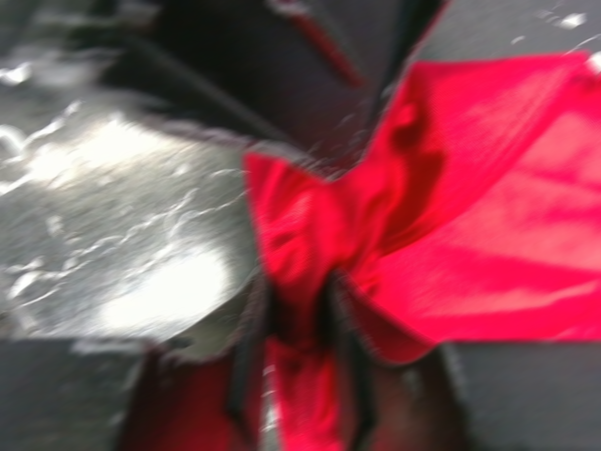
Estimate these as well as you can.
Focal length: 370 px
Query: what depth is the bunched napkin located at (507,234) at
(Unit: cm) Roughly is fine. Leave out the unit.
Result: 16
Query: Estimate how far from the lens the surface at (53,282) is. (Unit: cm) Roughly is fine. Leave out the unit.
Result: 15
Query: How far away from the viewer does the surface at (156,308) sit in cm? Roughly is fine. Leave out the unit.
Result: 15
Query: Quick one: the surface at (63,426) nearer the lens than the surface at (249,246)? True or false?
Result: True.
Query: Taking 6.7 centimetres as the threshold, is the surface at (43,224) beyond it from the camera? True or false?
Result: True.
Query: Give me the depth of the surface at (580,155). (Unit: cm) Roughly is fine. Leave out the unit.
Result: 16
